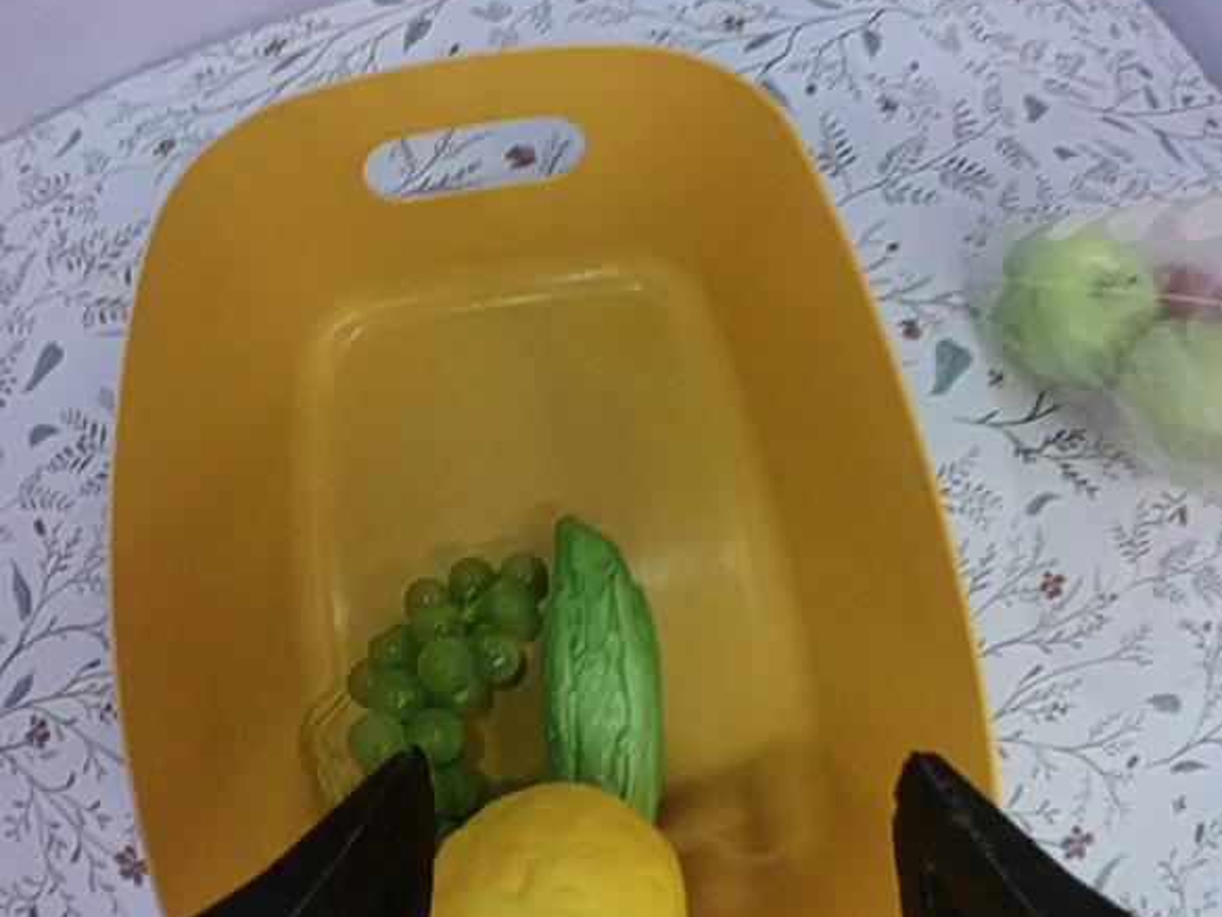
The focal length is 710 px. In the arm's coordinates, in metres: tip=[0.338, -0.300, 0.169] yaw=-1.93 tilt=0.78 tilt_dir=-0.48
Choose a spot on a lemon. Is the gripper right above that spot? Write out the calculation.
Lemon: pixel (554, 867)
Going straight down, the gripper lands at: (619, 723)
Offset right in the picture ~ -0.019 m
Offset up in the picture ~ -0.035 m
Picture right, in the arm's axes = (cos(yaw), sin(yaw)) = (cos(-1.93), sin(-1.93)) = (-0.352, -0.936)
Picture up, in the arm's axes = (-sin(yaw), cos(yaw)) = (0.936, -0.352)
Move = offset right * picture right + offset up * picture up = -0.019 * (-0.352, -0.936) + (-0.035) * (0.936, -0.352) = (-0.026, 0.030) m
Target = tip + move = (0.338, -0.300) + (-0.026, 0.030) = (0.312, -0.270) m
Length of the move = sqrt((-0.026)**2 + 0.030**2) = 0.040 m
Lined up (within 0.02 m)? 0.040 >= 0.02, so no
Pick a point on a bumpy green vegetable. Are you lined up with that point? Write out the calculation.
Bumpy green vegetable: pixel (602, 671)
Going straight down, the gripper lands at: (619, 723)
Offset right in the picture ~ -0.005 m
Offset up in the picture ~ 0.017 m
Picture right, in the arm's axes = (cos(yaw), sin(yaw)) = (cos(-1.93), sin(-1.93)) = (-0.352, -0.936)
Picture up, in the arm's axes = (-sin(yaw), cos(yaw)) = (0.936, -0.352)
Move = offset right * picture right + offset up * picture up = -0.005 * (-0.352, -0.936) + 0.017 * (0.936, -0.352) = (0.018, -0.001) m
Target = tip + move = (0.338, -0.300) + (0.018, -0.001) = (0.356, -0.301) m
Length of the move = sqrt(0.018**2 + (-0.001)**2) = 0.018 m
Lined up (within 0.02 m)? 0.018 < 0.02, so yes
